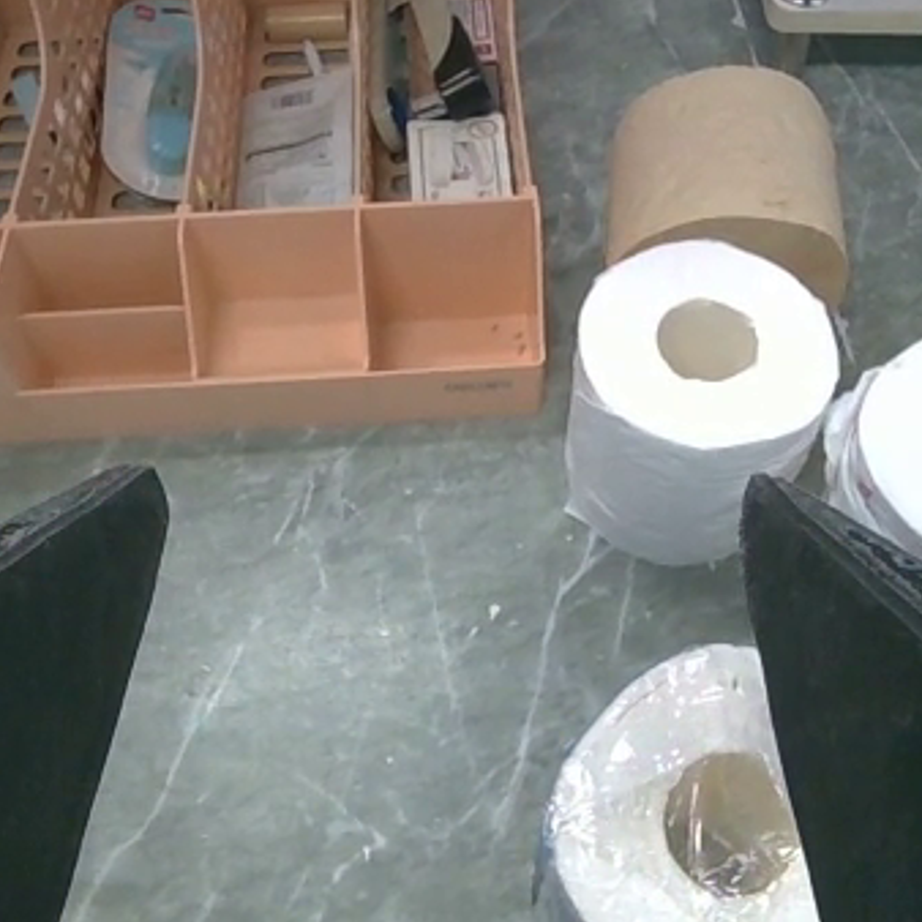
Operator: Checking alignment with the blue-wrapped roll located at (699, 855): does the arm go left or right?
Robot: right
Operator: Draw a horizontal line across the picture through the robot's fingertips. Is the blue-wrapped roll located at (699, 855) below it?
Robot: yes
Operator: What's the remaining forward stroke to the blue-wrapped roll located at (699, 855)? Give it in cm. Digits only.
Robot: 1.1
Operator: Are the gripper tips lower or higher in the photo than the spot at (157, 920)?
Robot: higher
